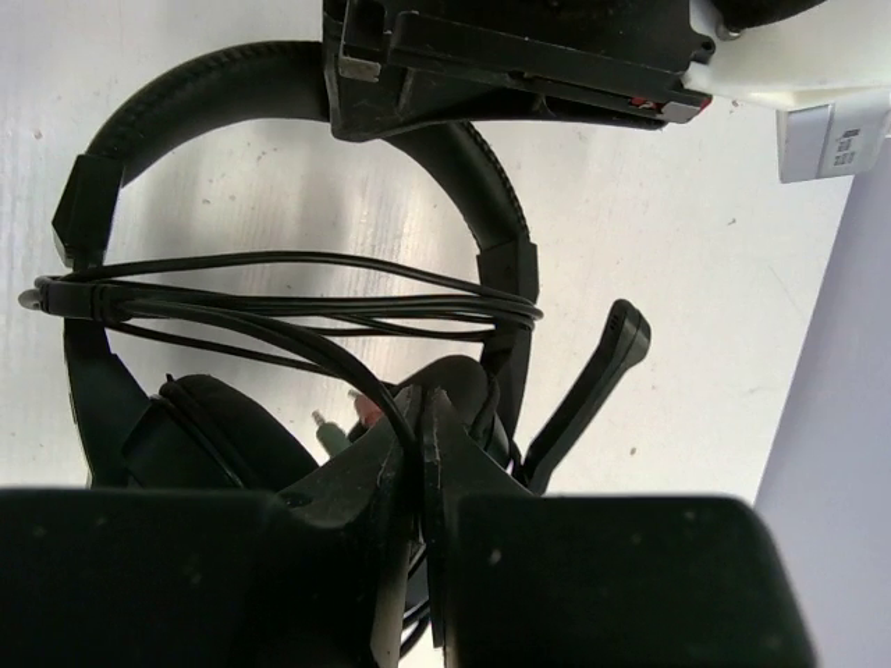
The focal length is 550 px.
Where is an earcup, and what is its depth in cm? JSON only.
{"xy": [261, 451], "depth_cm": 13.6}
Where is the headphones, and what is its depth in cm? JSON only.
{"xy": [199, 434], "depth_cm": 13.5}
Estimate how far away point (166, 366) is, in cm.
25.9
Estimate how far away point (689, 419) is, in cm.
47.9
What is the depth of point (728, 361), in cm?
48.8
